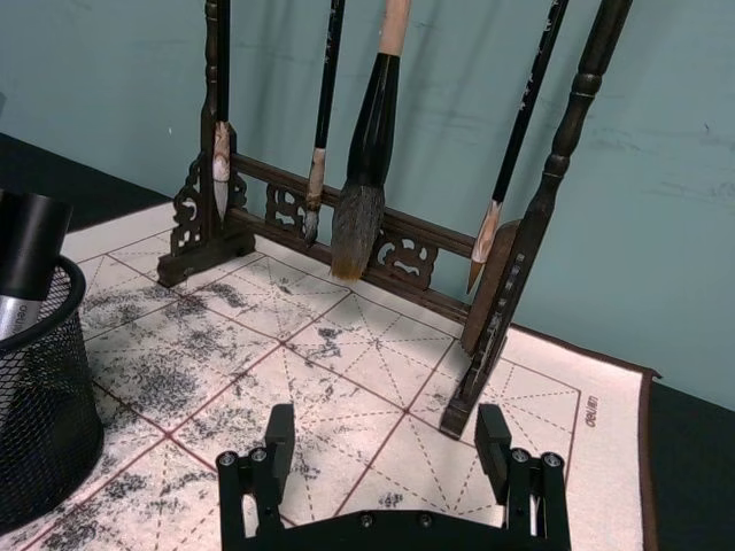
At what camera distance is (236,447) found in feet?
0.799

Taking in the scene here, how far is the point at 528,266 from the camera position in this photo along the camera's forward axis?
0.257 m

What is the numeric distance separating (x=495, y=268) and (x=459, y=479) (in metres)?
0.120

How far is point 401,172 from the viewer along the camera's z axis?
0.398 m

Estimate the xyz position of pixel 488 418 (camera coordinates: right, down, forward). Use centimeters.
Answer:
(4.2, 4.9, 15.3)

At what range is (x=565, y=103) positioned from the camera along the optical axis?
324mm

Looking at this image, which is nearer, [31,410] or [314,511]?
[31,410]

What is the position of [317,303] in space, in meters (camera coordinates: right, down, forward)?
(-0.039, 0.023, 0.375)

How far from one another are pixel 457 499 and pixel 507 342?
161 millimetres

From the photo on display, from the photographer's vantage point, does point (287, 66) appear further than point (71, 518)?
Yes

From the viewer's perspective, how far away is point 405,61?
1.188ft

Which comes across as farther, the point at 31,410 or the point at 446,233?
the point at 446,233

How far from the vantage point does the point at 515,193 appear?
361 millimetres

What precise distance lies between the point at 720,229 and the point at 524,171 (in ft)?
0.451

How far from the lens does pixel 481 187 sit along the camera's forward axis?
373mm

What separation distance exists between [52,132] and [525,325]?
2.048 ft

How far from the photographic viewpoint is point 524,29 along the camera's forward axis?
32.0 cm
